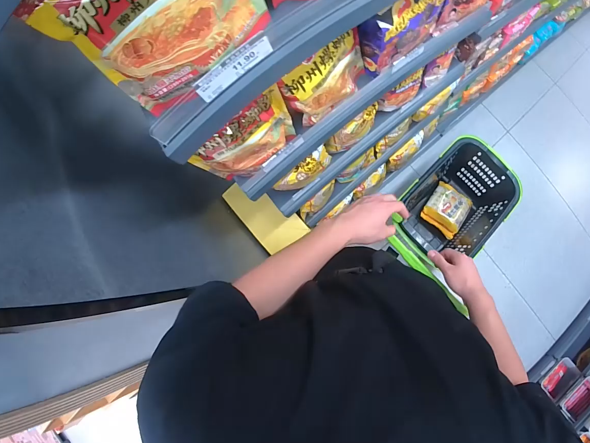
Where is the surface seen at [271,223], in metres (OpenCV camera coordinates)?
(-0.090, 0.007, 1.204)

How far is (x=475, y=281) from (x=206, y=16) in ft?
2.100

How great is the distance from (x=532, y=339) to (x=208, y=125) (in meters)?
1.871

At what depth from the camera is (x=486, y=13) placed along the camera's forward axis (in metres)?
0.594

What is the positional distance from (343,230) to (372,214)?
66 millimetres

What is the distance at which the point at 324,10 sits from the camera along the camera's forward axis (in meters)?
0.336

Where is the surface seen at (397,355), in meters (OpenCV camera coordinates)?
(0.090, 0.128, 0.266)

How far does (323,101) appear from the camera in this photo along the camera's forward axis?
533mm

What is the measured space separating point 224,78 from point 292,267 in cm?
30.3

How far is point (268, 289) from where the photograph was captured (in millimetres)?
479

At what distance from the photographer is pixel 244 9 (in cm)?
30.9

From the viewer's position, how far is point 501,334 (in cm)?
47.4

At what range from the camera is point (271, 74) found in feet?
1.218

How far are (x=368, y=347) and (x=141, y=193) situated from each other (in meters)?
0.698

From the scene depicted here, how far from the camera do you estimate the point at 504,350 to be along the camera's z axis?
17.49 inches

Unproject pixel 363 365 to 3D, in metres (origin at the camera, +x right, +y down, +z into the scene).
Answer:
(0.054, 0.127, 0.251)

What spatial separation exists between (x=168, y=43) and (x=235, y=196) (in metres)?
0.937

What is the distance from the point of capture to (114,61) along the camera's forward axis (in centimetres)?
25.0
